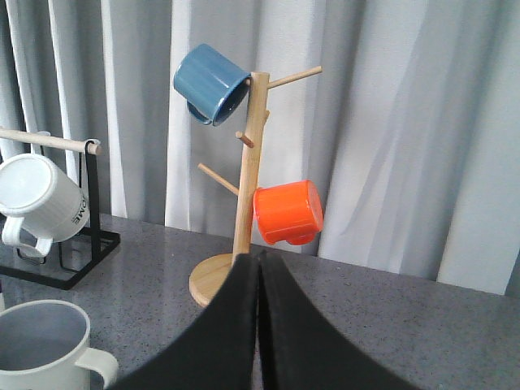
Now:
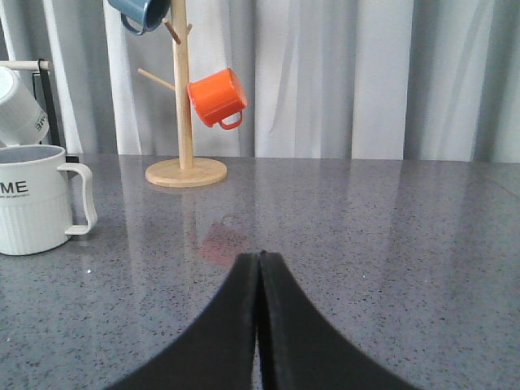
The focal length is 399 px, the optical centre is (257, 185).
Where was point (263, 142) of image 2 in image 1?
[332, 243]
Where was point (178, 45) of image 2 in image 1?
[250, 148]
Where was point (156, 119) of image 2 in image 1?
[211, 193]
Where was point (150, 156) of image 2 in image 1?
[199, 235]
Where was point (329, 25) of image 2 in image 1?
[439, 126]
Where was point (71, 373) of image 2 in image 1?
out of view
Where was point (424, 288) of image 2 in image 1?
out of view
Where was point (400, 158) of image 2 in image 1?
[501, 292]
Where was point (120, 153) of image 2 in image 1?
[167, 224]
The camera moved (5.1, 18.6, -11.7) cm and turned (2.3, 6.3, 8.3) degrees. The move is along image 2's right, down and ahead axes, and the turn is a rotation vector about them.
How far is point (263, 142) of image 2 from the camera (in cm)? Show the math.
Match in image 1: (332, 243)
Lens distortion: small
Without the rotation = (332, 243) rotated by (-2.3, -6.3, -8.3) degrees = (296, 250)
Disparity in y = 250 − 142 = 108 px
Pixels from centre = 250 − 185 = 65 px
Depth = (focal length × move down − pixels from centre × move ahead) / disparity = (399 × 18.6 − 65 × (-11.7)) / 108 = (7421.4 − (-760.5)) / 108 = 8181.9 / 108 = 75.8 cm
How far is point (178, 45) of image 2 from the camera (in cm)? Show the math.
Match in image 1: (250, 148)
Lens distortion: small
Without the rotation = (250, 148) rotated by (-2.3, -6.3, -8.3) degrees = (202, 168)
Disparity in y = 168 − 45 = 123 px
Pixels from centre = 168 − 185 = -17 px
Depth = (focal length × move down − pixels from centre × move ahead) / disparity = (399 × 18.6 − (-17) × (-11.7)) / 123 = (7421.4 − 198.9) / 123 = 7222.5 / 123 = 58.7 cm
